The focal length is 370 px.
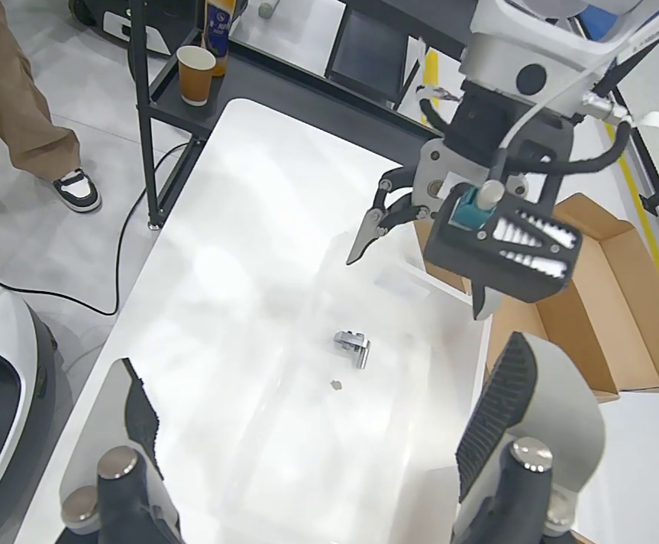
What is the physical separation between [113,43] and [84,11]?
117mm

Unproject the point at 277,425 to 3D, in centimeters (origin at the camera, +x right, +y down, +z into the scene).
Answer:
(-5.3, 15.4, 35.1)

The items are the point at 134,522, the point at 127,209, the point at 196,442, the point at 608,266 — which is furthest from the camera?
the point at 127,209

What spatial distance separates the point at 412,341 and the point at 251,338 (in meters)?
0.199

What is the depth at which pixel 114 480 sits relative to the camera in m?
0.070

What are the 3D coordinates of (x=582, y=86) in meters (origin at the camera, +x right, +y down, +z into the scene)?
(0.141, -0.104, 0.205)

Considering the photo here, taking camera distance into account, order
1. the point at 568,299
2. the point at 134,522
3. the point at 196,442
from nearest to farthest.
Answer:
the point at 134,522, the point at 196,442, the point at 568,299

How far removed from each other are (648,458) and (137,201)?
80.24 inches

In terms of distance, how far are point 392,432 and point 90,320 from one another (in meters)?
0.844

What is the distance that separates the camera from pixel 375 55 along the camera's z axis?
4.817 ft

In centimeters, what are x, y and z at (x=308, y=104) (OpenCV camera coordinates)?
(-5.1, -39.2, 90.3)

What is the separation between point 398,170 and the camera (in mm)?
281

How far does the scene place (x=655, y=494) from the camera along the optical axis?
3.938 ft

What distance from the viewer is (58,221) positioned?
3.238 feet

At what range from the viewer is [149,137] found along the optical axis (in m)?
0.831

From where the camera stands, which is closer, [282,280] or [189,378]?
[189,378]

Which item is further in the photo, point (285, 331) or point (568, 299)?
point (568, 299)

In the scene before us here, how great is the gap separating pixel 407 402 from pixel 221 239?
0.942ft

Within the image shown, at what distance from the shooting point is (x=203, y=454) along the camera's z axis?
0.317m

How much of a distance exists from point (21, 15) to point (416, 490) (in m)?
1.778

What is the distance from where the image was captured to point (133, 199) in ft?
3.584

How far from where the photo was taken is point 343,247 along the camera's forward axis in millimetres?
487

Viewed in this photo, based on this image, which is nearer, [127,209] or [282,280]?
[282,280]
